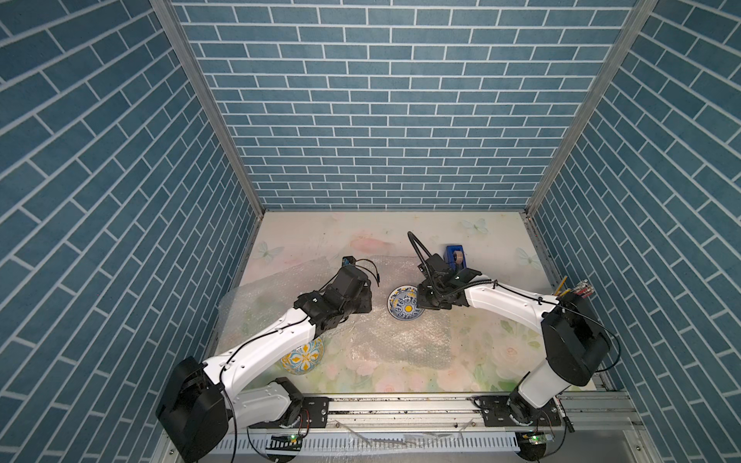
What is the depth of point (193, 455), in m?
0.405
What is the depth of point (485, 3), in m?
0.716
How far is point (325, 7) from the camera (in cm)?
72.2
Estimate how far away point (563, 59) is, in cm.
82.1
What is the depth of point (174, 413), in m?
0.422
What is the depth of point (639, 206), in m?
0.741
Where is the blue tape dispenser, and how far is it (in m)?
(450, 249), 1.025 m
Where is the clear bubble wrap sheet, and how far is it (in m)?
(261, 292), 0.981 m
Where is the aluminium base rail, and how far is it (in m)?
(606, 411), 0.773 m
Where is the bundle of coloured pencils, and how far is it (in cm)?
(560, 291), 85.4 cm
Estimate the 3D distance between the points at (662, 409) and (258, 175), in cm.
141.3
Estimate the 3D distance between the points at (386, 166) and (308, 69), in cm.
41.5
